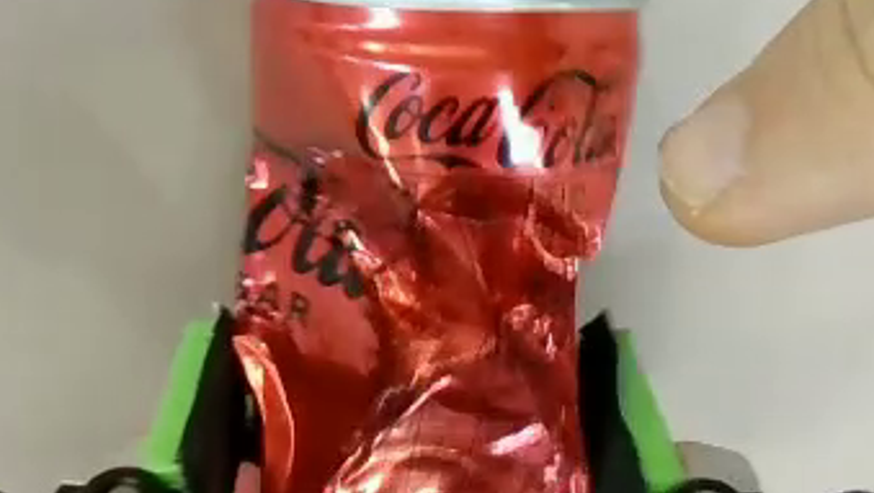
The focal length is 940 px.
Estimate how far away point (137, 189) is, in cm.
15.1
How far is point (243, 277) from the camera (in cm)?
12.8
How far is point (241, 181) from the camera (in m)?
0.153
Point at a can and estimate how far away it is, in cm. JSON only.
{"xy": [442, 81], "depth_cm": 10.7}
